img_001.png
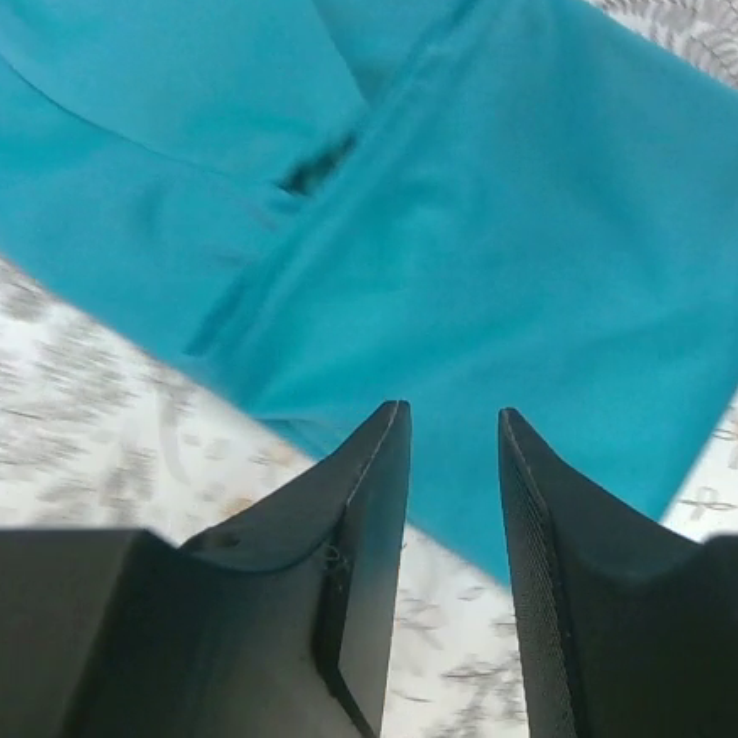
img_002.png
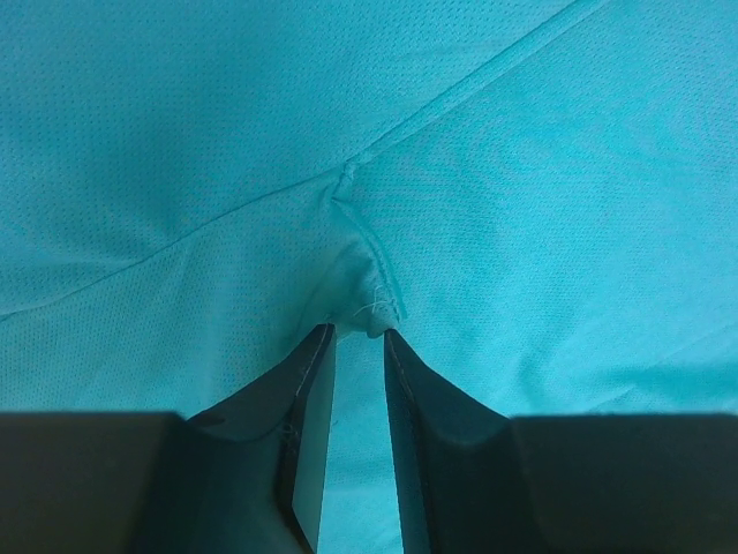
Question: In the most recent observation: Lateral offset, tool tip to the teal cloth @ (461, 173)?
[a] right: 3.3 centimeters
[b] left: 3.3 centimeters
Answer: a

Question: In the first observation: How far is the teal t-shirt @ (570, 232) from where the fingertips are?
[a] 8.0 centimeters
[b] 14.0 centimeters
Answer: b

